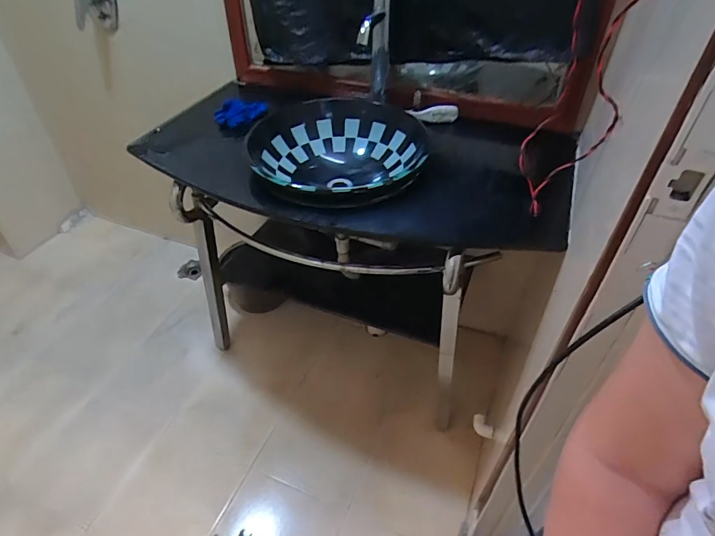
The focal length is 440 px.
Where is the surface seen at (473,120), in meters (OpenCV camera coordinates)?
(0.275, -0.349, 1.053)

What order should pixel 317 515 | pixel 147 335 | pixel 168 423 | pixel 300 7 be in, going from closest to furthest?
pixel 300 7, pixel 317 515, pixel 168 423, pixel 147 335

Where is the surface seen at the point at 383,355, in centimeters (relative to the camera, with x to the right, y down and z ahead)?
(9.1, 30.6, 155.4)

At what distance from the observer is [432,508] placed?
48.28 inches

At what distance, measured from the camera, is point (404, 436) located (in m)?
1.379

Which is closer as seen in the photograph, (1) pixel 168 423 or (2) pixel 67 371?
(1) pixel 168 423

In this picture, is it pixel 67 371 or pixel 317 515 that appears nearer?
pixel 317 515

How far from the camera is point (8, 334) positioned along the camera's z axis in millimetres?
1534

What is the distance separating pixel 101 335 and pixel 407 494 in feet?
3.916

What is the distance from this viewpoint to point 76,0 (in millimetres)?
1204

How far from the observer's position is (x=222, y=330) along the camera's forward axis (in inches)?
58.44

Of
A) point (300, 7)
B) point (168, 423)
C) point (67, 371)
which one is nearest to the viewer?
point (300, 7)

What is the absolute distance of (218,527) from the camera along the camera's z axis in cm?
116.1

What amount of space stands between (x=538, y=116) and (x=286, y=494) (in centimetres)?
117.5

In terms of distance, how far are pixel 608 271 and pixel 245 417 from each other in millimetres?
1212

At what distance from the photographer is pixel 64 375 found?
149.7 cm

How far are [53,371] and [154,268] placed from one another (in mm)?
493

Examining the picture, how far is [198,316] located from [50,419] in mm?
524

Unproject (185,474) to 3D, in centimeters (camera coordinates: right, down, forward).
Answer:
(-48.9, 58.7, 126.0)

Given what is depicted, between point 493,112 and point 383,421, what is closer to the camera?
point 493,112

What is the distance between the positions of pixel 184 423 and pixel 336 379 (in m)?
0.484

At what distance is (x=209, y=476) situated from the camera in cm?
127.9

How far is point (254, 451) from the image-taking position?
1.365 meters
